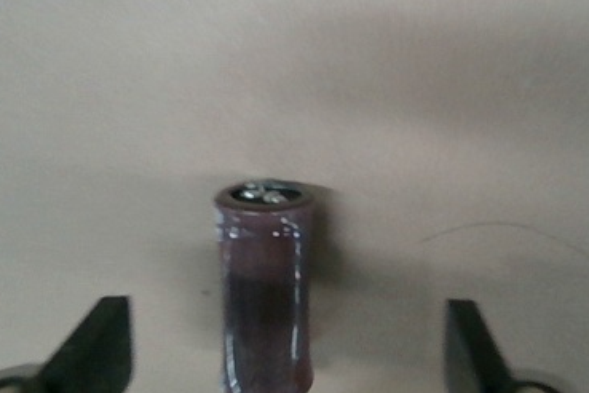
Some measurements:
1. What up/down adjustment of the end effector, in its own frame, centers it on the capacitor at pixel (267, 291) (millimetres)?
8 millimetres up.
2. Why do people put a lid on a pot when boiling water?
A lid traps heat so the water boils faster.
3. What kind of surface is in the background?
It is a plain, pale beige-grey surface.
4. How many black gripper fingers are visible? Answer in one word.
Two
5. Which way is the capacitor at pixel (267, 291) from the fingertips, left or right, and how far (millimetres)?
6 millimetres left.
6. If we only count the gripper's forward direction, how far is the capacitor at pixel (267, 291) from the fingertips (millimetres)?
About 12 millimetres.
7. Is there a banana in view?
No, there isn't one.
